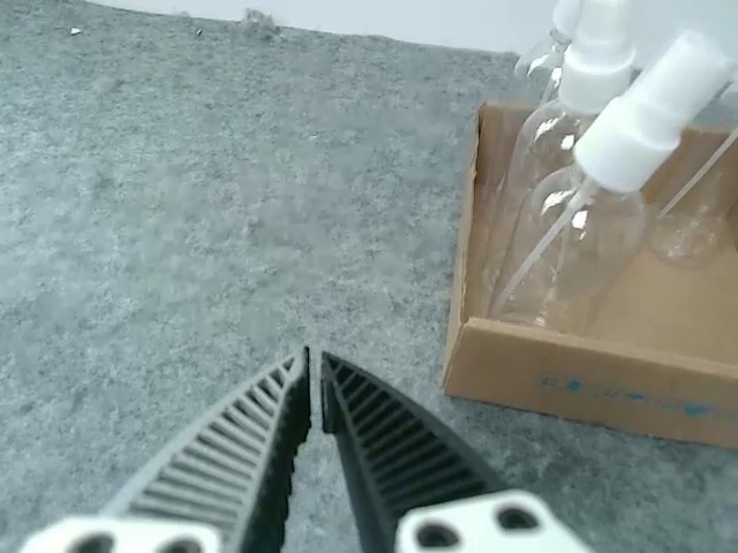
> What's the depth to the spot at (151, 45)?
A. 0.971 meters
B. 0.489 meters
B
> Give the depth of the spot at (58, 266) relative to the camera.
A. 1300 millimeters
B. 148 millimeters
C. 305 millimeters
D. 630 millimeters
C
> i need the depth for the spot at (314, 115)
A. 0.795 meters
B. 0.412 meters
B
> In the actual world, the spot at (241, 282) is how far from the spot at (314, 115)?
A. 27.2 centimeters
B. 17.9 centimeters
B
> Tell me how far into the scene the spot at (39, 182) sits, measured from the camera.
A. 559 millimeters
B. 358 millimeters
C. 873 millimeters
B
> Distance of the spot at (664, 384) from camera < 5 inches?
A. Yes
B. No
B
